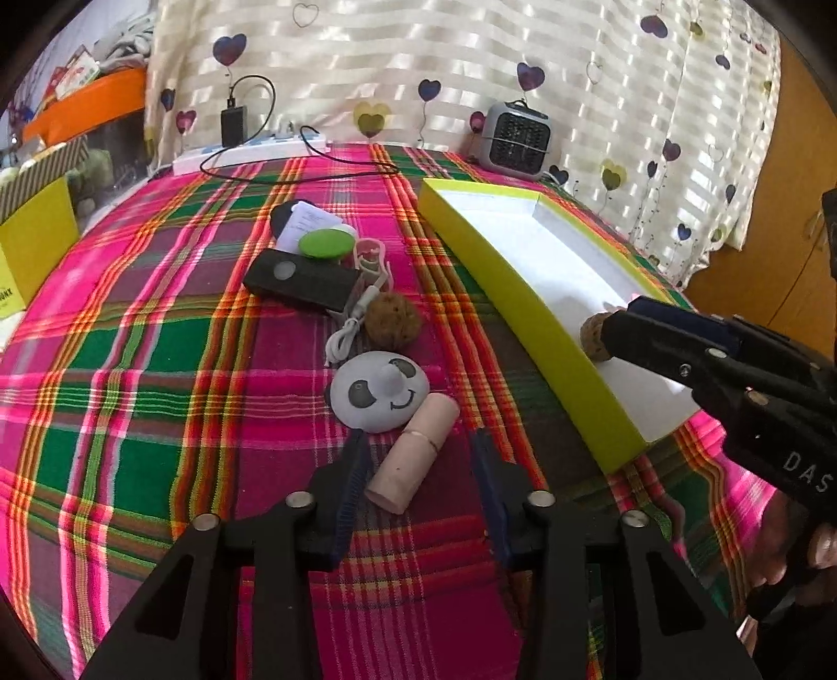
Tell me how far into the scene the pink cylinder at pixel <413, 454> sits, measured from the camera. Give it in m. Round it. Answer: 0.11 m
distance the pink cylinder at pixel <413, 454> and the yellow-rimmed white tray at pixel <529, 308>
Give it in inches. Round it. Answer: 4 in
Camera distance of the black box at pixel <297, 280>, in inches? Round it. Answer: 6 in
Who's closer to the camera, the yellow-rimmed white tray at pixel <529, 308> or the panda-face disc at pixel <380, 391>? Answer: the panda-face disc
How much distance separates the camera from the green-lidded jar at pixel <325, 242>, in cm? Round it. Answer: 17 cm
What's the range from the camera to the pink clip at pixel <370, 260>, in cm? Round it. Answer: 20 cm
